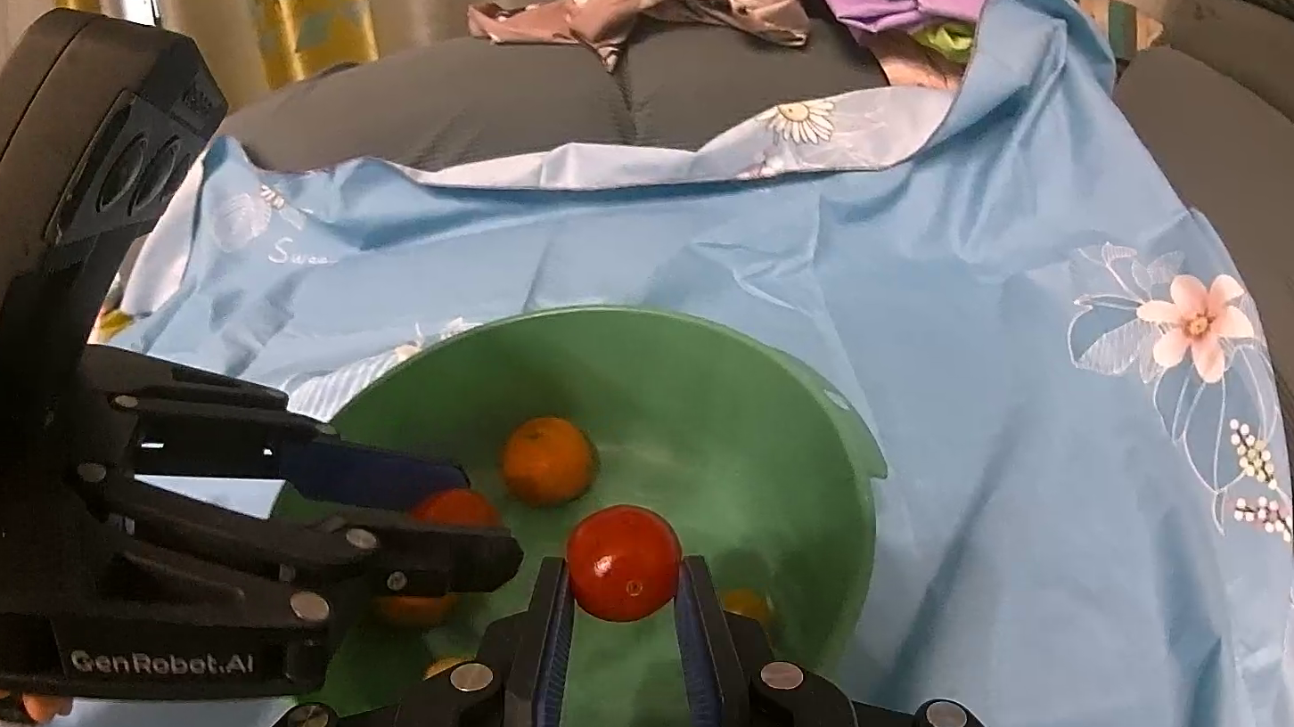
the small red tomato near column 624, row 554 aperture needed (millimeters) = 24
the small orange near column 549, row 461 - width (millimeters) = 44
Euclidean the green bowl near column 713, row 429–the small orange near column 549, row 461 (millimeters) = 73
